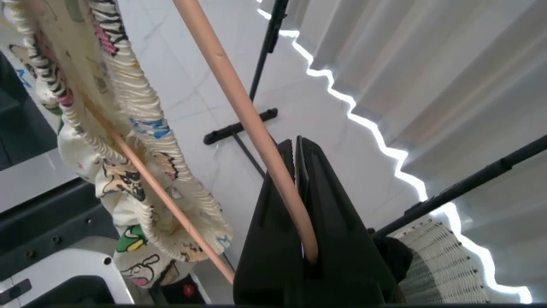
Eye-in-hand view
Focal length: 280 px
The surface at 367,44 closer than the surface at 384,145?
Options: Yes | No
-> Yes
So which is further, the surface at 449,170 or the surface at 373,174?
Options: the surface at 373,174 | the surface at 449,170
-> the surface at 373,174
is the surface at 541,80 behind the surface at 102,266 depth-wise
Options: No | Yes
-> Yes
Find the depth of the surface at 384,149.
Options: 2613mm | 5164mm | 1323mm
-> 1323mm
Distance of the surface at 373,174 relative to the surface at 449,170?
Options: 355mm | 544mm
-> 355mm
